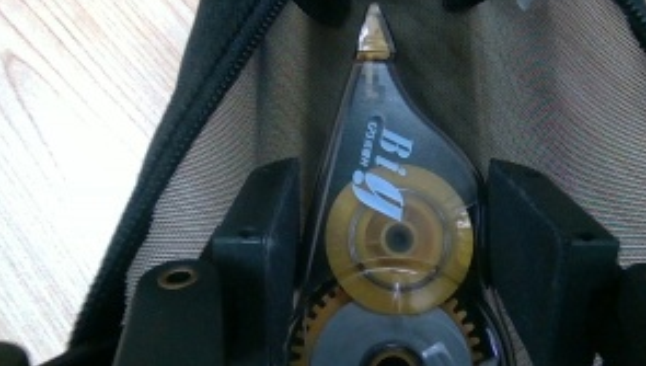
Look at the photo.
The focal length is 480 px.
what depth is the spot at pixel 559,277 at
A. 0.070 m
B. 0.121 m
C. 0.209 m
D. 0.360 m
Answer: A
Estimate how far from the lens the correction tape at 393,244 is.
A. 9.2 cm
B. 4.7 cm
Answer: A
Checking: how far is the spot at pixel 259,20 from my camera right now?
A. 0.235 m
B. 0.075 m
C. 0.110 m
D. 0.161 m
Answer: B
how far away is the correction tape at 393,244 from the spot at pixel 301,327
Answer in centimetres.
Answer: 2.3 cm
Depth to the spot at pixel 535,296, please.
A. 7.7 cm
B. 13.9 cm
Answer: A
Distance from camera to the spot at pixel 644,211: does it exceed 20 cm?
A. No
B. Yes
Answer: A
